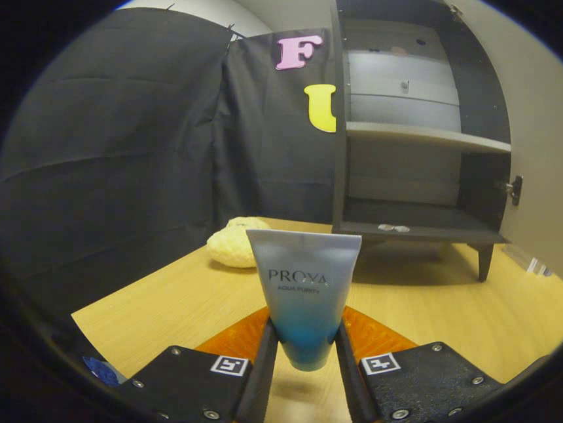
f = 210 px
- camera range to the fluffy yellow cloth (mm): 433
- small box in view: No.
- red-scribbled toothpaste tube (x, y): No red-scribbled toothpaste tube in view.
- camera range to pixel 487,248 (mm): 282
- camera-to-pale blue cosmetic tube distance (mm): 89
